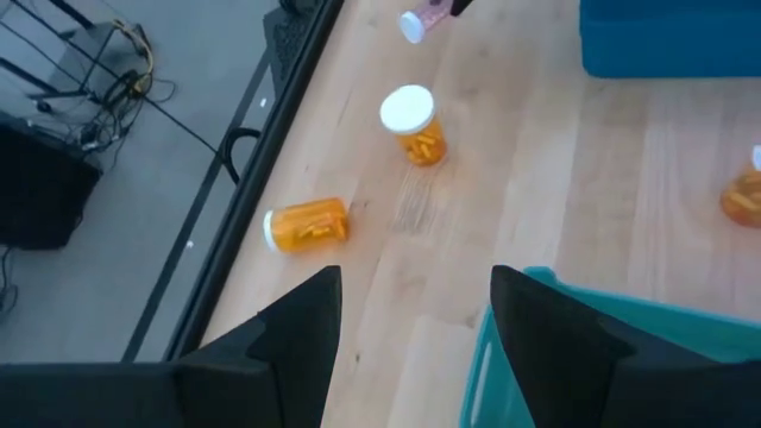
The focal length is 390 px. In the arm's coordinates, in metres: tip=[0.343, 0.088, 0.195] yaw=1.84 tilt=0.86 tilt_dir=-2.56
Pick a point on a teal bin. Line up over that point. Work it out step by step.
Teal bin: at (722, 338)
Spot straight below the gripper: (477, 343)
Error right in the picture ≈ 0.128 m
Error up in the picture ≈ 0.002 m
Picture right, in the arm's axes = (cos(yaw), sin(yaw)) = (cos(1.84), sin(1.84)) = (-0.266, 0.964)
Picture up, in the arm's axes = (-sin(yaw), cos(yaw)) = (-0.964, -0.266)
Move = error right × picture right + error up × picture up = 0.128 × (-0.266, 0.964) + 0.002 × (-0.964, -0.266) = (-0.036, 0.123) m
New position = tip + move = (0.343, 0.088) + (-0.036, 0.123) = (0.307, 0.211) m
Distance to move = √((-0.036)² + 0.123²) = 0.128 m
Lined up before moving (within 0.02 m)? 0.128 ≥ 0.02, so no
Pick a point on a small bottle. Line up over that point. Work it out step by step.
Small bottle: at (408, 107)
Spot straight below the gripper: (477, 343)
Error right in the picture ≈ -0.034 m
Error up in the picture ≈ 0.184 m
Picture right, in the arm's axes = (cos(yaw), sin(yaw)) = (cos(1.84), sin(1.84)) = (-0.266, 0.964)
Picture up, in the arm's axes = (-sin(yaw), cos(yaw)) = (-0.964, -0.266)
Move = error right × picture right + error up × picture up = -0.034 × (-0.266, 0.964) + 0.184 × (-0.964, -0.266) = (-0.168, -0.082) m
New position = tip + move = (0.343, 0.088) + (-0.168, -0.082) = (0.175, 0.006) m
Distance to move = √((-0.168)² + (-0.082)²) = 0.187 m
Lined up before moving (within 0.02 m)? 0.187 ≥ 0.02, so no
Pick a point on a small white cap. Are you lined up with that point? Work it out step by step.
Small white cap: at (410, 24)
Spot straight below the gripper: (477, 343)
Error right in the picture ≈ -0.026 m
Error up in the picture ≈ 0.262 m
Picture right, in the arm's axes = (cos(yaw), sin(yaw)) = (cos(1.84), sin(1.84)) = (-0.266, 0.964)
Picture up, in the arm's axes = (-sin(yaw), cos(yaw)) = (-0.964, -0.266)
Move = error right × picture right + error up × picture up = -0.026 × (-0.266, 0.964) + 0.262 × (-0.964, -0.266) = (-0.246, -0.095) m
New position = tip + move = (0.343, 0.088) + (-0.246, -0.095) = (0.097, -0.007) m
Distance to move = √((-0.246)² + (-0.095)²) = 0.264 m
Lined up (within 0.02 m)? 0.264 ≥ 0.02, so no
